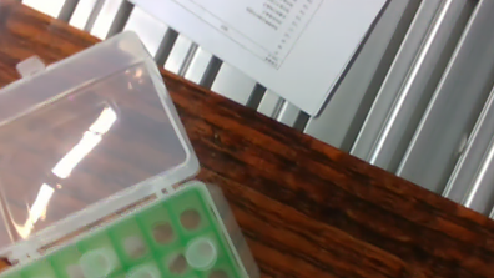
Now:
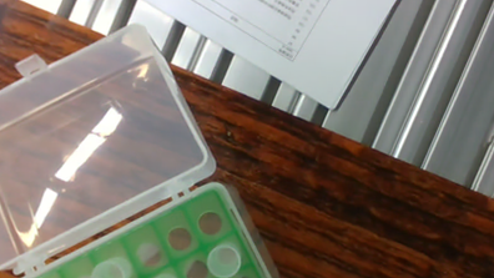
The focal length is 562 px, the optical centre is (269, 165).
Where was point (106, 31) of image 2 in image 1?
[104, 36]
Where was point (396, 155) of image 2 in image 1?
[372, 161]
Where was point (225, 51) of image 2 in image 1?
[214, 58]
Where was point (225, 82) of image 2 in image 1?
[213, 87]
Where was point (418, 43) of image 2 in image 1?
[397, 56]
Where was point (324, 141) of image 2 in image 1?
[305, 146]
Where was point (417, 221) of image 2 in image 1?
[390, 224]
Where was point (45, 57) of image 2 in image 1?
[44, 59]
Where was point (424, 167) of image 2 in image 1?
[398, 174]
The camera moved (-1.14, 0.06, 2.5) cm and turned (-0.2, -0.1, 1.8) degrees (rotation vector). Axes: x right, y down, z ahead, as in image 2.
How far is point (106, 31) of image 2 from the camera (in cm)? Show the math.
Same point in image 1: (104, 36)
Lens distortion: small
With the camera's turn undone = (104, 36) rotated by (0.2, 0.1, -1.8) degrees = (101, 39)
Disparity in y = 39 − 31 = 8 px, too small to triangulate
Depth by eye ≈ 41.2 cm
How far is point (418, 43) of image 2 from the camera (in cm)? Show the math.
Same point in image 1: (397, 56)
Lens distortion: small
With the camera's turn undone = (397, 56) rotated by (0.2, 0.1, -1.8) degrees = (395, 50)
Disparity in x = 395 − 418 = -23 px
Pixels from centre = 395 − 269 = 126 px
Depth = (focal length × move right − pixels from centre × move ahead) / disparity = (562 × (-1.14) − 126 × 2.5) / (-23) = (-640.68 − 315) / (-23) = -955.68 / (-23) = 41.6 cm
